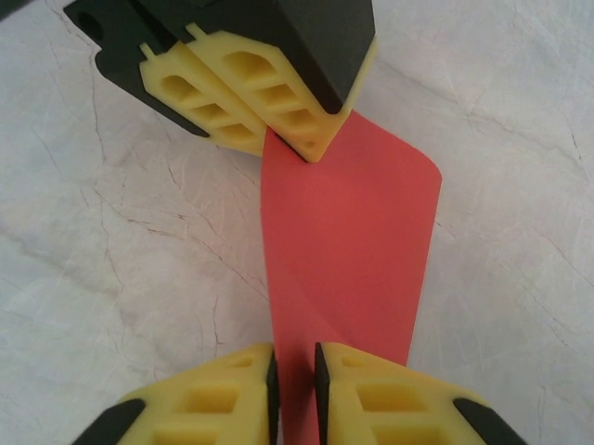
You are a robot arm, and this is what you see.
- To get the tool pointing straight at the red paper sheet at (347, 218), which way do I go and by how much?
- 20 mm to the right and 10 mm up
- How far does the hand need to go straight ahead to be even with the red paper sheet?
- approx. 64 mm
